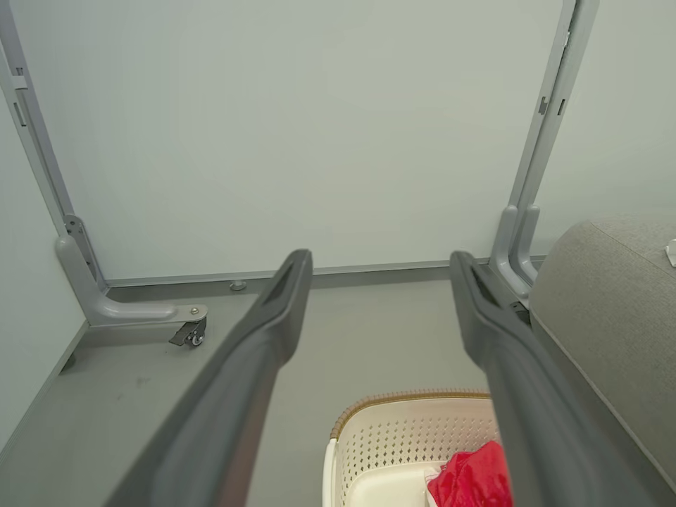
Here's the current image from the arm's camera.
From the viewpoint of this photo, the spot at x=163, y=181 is 70 cm away.
The distance between the lens and the spot at x=65, y=448 is 57 cm.
The additional distance from the camera to the spot at x=91, y=263, beyond the spot at x=59, y=484, is 23 cm.
In this image, the depth of the spot at x=236, y=182 is roughly 72 cm.
The distance of the spot at x=59, y=484 from the spot at x=236, y=182 is about 56 cm.
The spot at x=534, y=308 has a depth from the camera of 67 cm.
The estimated depth of the spot at x=445, y=148 from the camera is 74 cm.
The direct distance between the spot at x=91, y=263 and the spot at x=163, y=181 works out to 24 cm.
